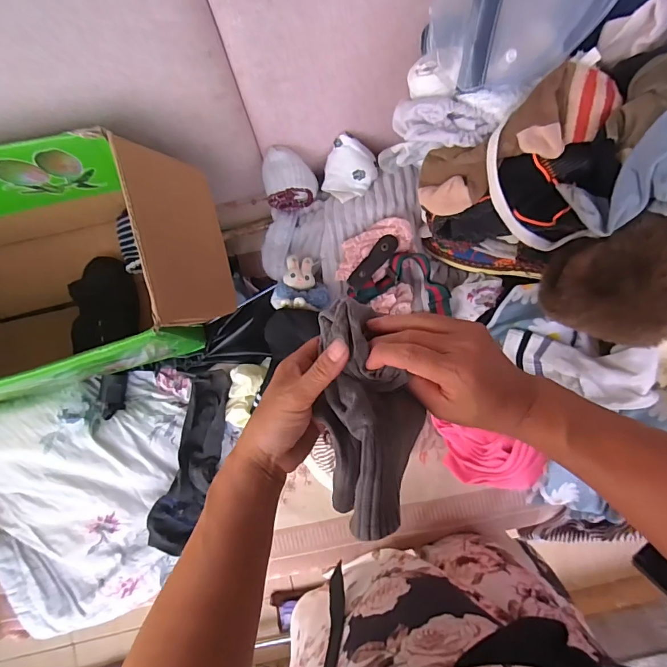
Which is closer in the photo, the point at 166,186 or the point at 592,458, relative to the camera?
the point at 592,458

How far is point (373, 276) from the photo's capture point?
632mm

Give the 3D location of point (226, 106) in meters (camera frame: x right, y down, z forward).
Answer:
(-0.137, -0.291, 0.539)

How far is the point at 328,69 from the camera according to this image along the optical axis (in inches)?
20.42

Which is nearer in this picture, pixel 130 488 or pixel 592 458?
pixel 592 458

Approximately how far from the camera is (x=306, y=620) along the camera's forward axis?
0.647m

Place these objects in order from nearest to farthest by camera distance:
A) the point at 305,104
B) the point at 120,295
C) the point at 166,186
the point at 166,186 → the point at 305,104 → the point at 120,295

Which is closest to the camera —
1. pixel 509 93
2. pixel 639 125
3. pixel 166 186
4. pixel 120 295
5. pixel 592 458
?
pixel 592 458

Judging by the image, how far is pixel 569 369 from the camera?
0.506 m

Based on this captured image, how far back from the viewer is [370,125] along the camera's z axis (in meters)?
0.606

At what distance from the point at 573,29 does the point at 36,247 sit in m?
0.786

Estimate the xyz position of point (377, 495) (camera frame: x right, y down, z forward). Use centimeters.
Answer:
(3.0, 11.1, 28.8)

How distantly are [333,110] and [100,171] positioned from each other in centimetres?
31.2

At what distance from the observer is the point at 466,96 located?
43.4 cm

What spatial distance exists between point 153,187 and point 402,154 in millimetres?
301

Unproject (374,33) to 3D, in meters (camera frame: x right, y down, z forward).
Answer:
(0.047, -0.349, 0.490)

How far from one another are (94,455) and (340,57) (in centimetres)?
64.4

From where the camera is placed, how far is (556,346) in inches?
20.35

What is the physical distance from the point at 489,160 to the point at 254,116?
0.327m

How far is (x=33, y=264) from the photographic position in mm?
673

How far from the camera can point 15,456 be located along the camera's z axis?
0.607m

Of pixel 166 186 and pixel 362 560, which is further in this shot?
pixel 362 560

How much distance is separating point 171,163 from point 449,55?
33.9cm
